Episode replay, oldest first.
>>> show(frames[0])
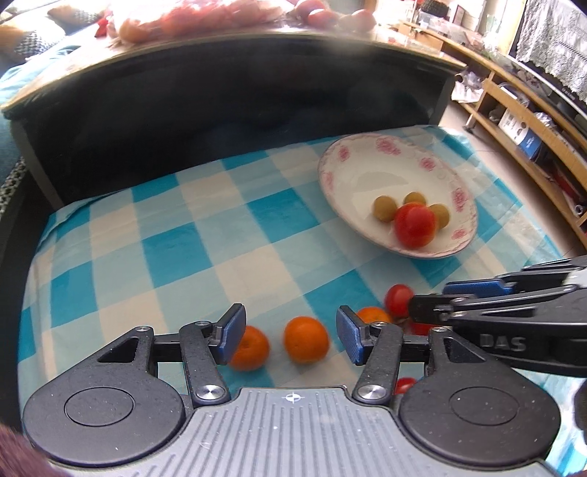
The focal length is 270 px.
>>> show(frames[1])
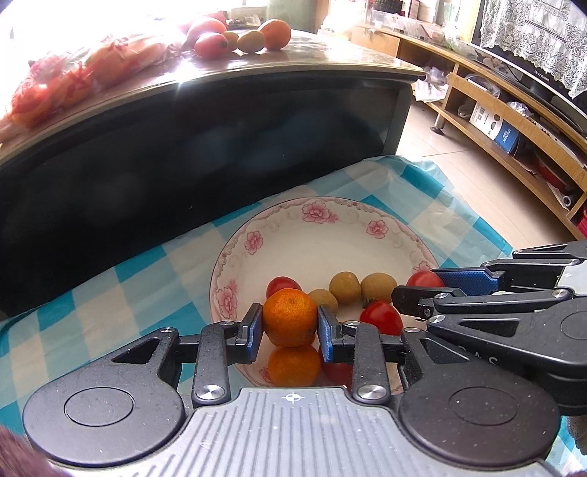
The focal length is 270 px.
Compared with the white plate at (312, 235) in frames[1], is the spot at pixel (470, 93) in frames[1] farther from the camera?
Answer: yes
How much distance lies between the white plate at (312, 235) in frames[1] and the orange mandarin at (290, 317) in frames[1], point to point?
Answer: 11.4 centimetres
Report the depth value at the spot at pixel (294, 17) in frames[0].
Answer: 27.8 centimetres
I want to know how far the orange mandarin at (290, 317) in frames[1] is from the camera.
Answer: 12.8 centimetres
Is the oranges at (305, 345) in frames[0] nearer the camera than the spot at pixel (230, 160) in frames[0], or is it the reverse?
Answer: the oranges at (305, 345) in frames[0]
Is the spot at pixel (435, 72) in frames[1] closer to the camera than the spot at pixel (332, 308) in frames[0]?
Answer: no
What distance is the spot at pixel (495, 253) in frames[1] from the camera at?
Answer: 22.5 centimetres
